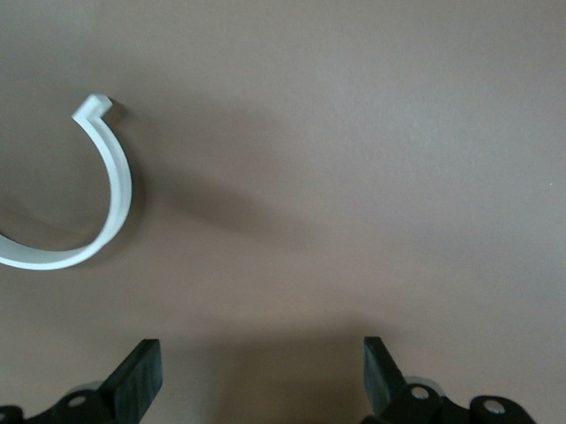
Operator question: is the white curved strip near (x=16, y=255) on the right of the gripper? no
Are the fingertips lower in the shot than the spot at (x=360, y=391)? no
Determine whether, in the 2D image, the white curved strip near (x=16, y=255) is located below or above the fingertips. above
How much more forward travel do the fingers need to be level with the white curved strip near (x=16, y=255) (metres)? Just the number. 0.145
